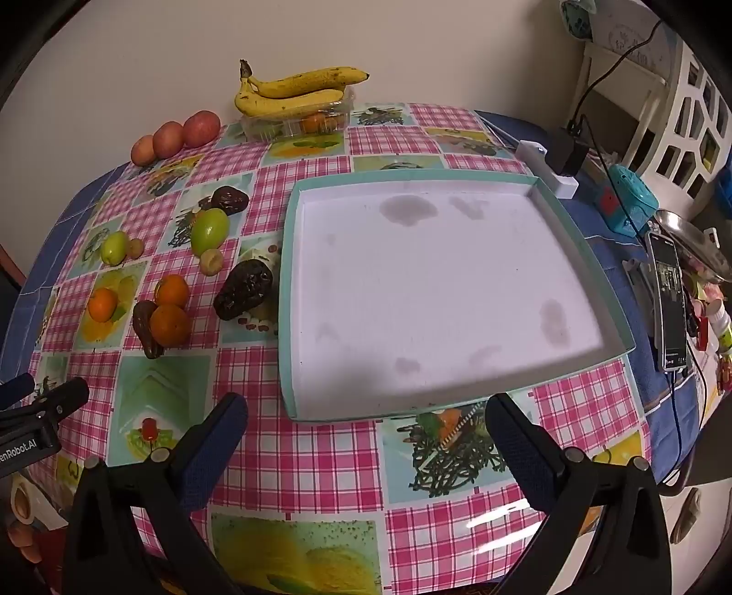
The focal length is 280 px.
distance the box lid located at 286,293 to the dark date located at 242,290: 3.9 cm.
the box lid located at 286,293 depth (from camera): 19.6 cm.
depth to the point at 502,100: 41.0 cm.
